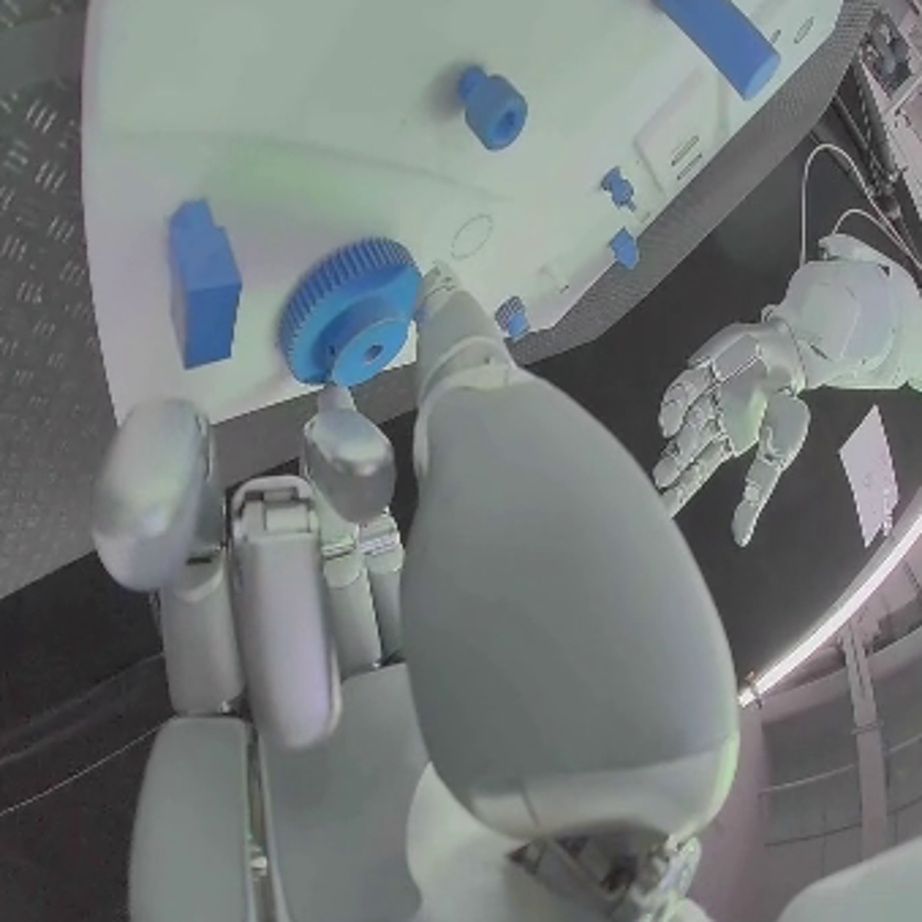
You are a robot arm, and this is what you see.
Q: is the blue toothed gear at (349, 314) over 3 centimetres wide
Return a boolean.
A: true
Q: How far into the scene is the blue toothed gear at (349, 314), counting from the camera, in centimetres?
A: 12.5
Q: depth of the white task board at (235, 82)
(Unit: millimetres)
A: 49
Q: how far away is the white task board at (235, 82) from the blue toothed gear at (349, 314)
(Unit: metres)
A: 0.078
